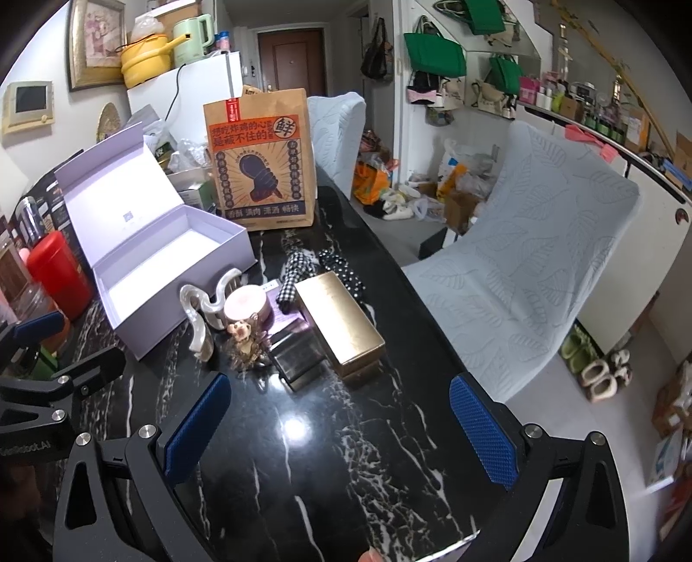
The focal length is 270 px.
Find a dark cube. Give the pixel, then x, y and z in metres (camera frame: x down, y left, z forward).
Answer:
[299, 357], at (0.059, 0.039, 0.245)

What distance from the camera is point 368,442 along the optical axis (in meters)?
0.199

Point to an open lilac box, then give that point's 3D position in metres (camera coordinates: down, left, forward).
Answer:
(173, 260), at (-0.061, 0.291, 0.395)

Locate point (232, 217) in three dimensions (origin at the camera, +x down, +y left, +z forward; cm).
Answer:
(-13.2, 18.5, 41.2)

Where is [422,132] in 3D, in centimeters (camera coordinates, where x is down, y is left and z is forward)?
(-127.7, -64.1, 174.7)

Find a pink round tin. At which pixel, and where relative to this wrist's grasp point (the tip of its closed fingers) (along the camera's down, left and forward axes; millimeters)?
(247,305), offset (-26, 99, 137)

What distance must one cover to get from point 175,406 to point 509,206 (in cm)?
83.9

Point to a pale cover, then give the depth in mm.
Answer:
[519, 260], 597 mm

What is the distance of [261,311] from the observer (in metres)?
0.263

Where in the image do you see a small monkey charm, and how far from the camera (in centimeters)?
(242, 340), 23.9 centimeters

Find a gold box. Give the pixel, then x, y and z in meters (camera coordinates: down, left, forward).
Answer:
(342, 322), at (0.025, -0.001, 0.242)

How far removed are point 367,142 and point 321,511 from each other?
2638mm

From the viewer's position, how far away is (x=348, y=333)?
0.235m

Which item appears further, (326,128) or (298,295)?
(326,128)

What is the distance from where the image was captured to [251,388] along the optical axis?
23.8cm

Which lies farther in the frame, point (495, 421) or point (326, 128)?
point (326, 128)

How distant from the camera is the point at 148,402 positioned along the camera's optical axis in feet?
0.719

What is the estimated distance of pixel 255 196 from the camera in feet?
1.289

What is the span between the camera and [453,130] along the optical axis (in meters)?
1.751

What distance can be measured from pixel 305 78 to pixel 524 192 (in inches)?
145.91

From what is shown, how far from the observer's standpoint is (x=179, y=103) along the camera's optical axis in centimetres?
72.0

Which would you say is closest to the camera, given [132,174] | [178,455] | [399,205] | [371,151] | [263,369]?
[178,455]

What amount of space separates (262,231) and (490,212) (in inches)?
25.03
